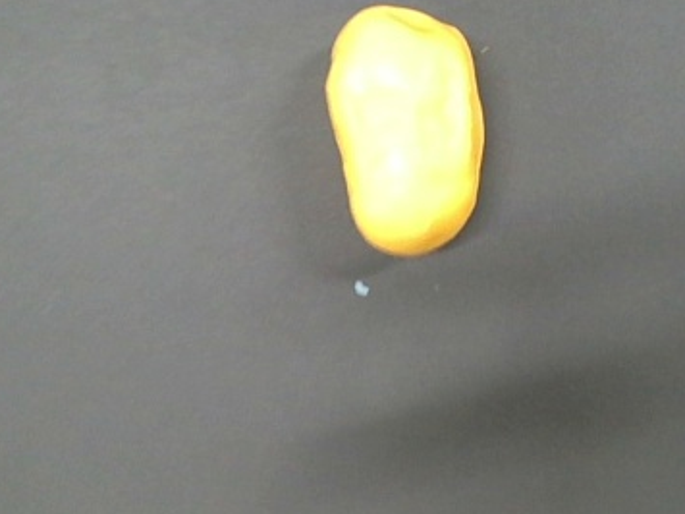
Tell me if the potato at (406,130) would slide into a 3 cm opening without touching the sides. no
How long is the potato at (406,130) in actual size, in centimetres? approximately 9 cm
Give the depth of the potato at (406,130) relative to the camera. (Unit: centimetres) approximately 28 cm
